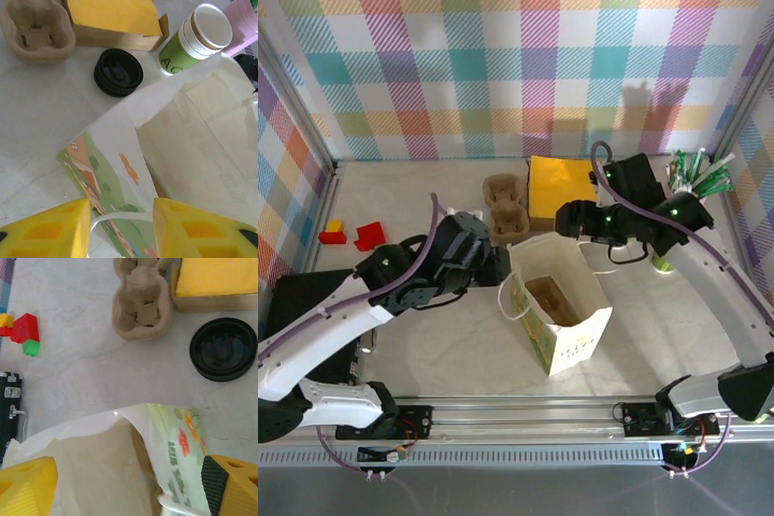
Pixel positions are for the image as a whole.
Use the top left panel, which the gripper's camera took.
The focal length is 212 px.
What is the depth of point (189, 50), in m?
0.39
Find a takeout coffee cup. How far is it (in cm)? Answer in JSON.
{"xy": [195, 40], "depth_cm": 37.0}
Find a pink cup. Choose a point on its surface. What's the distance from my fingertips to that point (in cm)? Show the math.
Where the fingertips would meet: at (121, 209), depth ≈ 9.3 cm
Pink cup: at (247, 24), depth ≈ 43.5 cm
Forward = object depth - fingertip depth = 43.5 - 9.3 = 34.2 cm
Right of the fingertips ≈ 26.4 cm
Down from the fingertips ≈ -25.4 cm
Distance = √(forward² + right² + down²) = √(34.2² + 26.4² + (-25.4)²) = 50.1 cm
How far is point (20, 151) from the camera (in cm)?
33.5
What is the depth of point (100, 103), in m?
0.41
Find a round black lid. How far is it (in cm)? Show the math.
Pixel: (118, 71)
Edge pixels: (96, 63), (139, 84)
Span in pixels = √((139 - 96)² + (84 - 63)²) = 48 px
Physical span ≈ 8.7 cm
Depth = focal length × physical span / span in pixels = 212 × 8.7 / 48 = 38.4 cm
